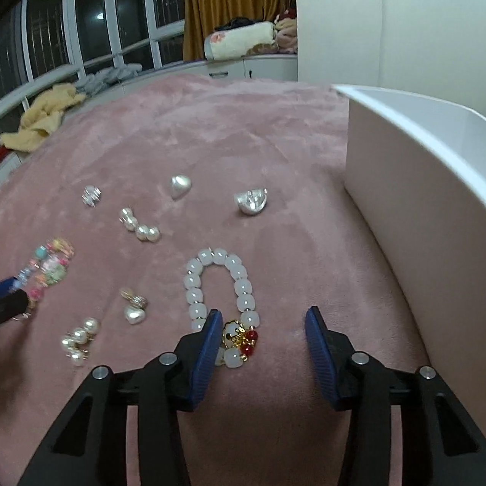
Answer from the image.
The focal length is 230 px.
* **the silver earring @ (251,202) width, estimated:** 2.3 centimetres
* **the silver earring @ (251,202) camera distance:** 17.3 centimetres
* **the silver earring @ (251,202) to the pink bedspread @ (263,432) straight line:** 15.1 centimetres
